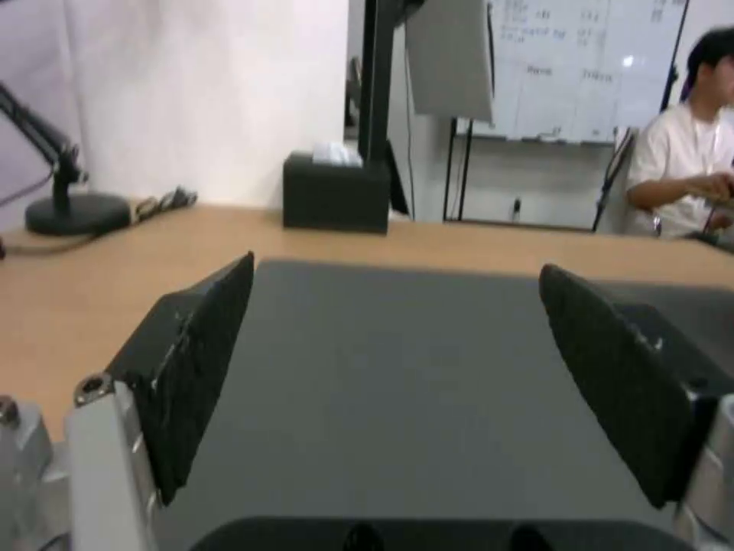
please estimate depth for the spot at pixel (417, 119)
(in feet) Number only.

9.8

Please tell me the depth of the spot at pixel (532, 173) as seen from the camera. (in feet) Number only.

10.2

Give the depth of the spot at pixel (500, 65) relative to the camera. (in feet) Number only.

8.9

